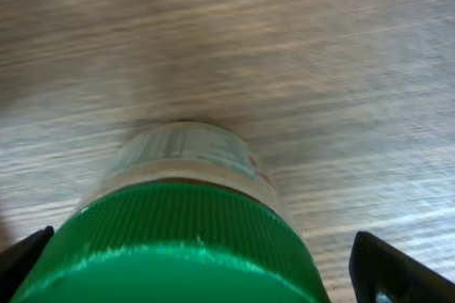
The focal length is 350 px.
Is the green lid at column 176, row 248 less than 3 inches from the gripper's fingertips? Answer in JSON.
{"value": true}
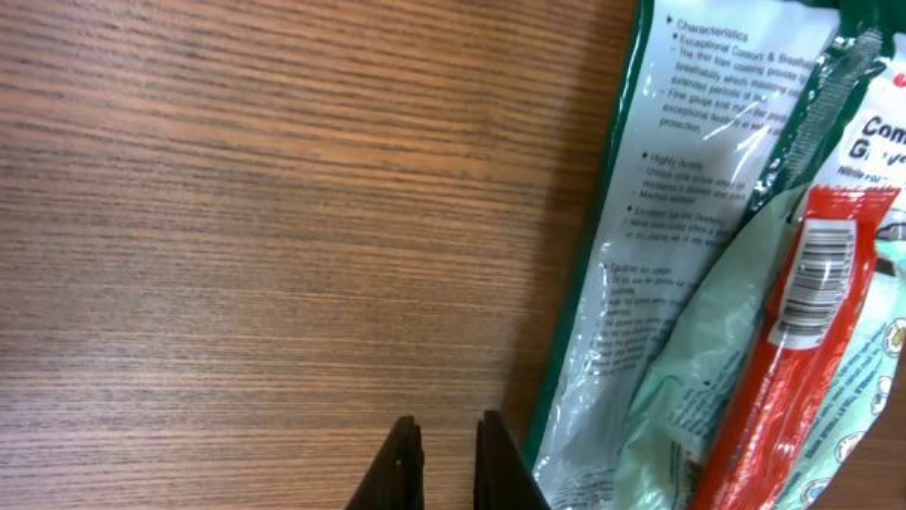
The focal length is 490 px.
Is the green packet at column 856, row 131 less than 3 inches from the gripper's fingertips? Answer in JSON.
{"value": false}
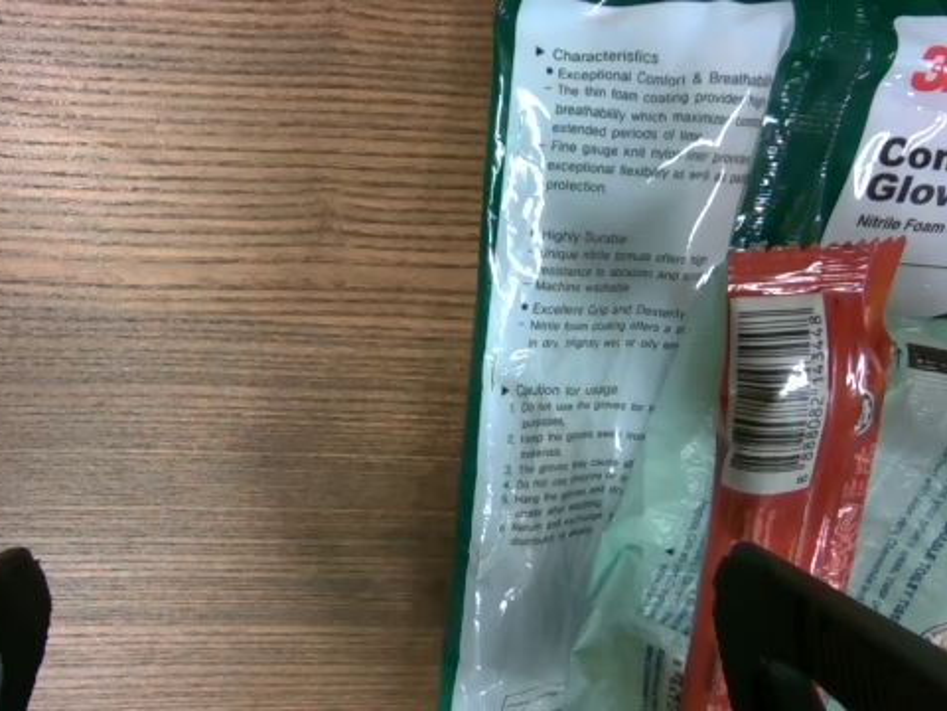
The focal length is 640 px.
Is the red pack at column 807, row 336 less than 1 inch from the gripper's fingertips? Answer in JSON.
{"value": false}
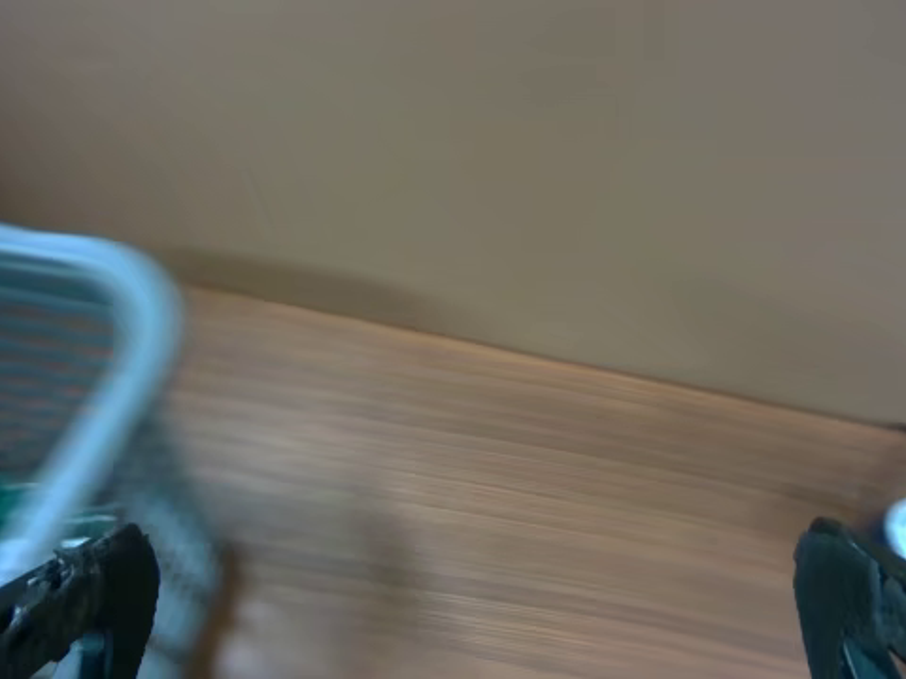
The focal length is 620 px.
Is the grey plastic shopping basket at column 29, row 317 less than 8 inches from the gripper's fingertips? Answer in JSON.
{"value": false}
